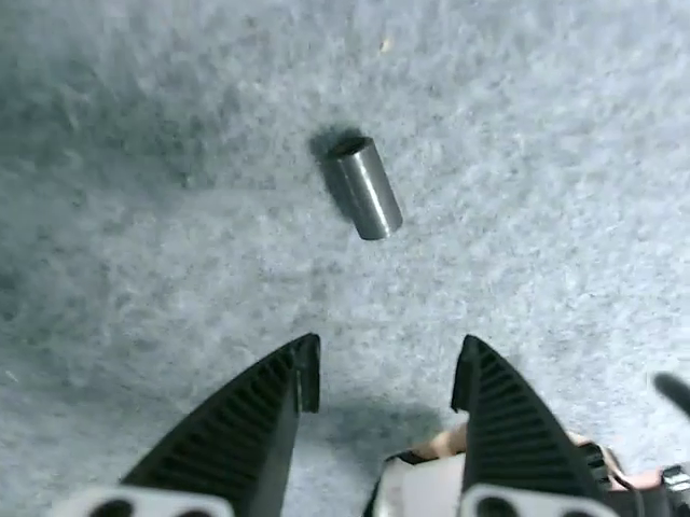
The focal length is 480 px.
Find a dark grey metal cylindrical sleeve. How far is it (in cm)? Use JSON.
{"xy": [367, 187], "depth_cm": 16.7}
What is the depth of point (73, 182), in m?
0.181
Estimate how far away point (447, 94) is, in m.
0.166
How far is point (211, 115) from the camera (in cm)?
16.9
